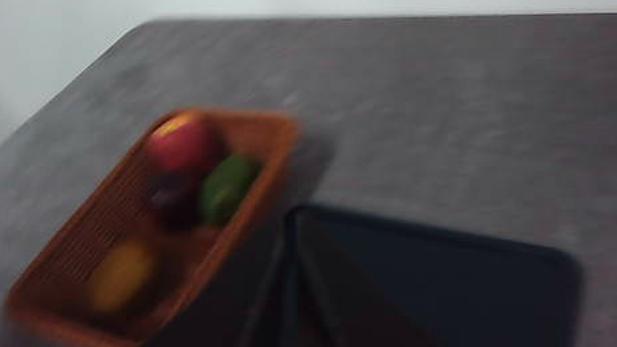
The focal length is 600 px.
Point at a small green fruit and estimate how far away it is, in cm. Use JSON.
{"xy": [226, 189], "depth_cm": 58.3}
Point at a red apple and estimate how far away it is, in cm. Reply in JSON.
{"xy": [184, 144], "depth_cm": 63.9}
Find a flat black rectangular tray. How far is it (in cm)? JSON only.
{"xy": [451, 294], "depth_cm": 48.9}
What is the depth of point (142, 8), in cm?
108.2
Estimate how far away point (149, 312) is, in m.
0.552
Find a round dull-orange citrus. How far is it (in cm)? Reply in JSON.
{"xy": [122, 273], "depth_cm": 53.9}
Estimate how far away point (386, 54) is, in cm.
79.7
